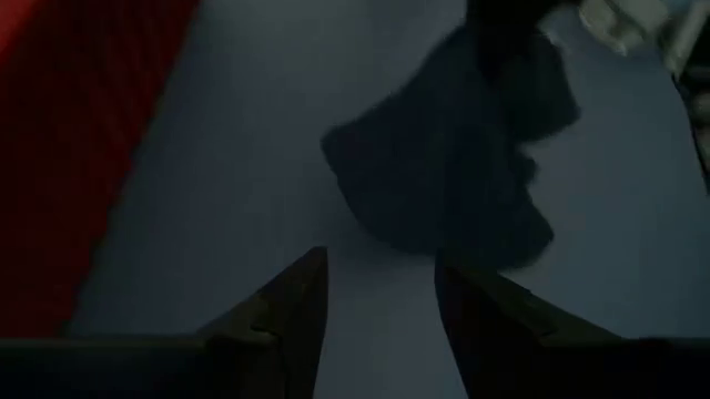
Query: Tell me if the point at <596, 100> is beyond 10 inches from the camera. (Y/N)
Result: Y
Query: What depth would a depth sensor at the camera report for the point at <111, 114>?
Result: From the lens, the point at <111, 114> is about 11.1 inches away.
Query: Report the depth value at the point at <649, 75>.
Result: Seen from the camera, the point at <649, 75> lies at a depth of 19.0 inches.
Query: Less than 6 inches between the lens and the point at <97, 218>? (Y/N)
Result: N
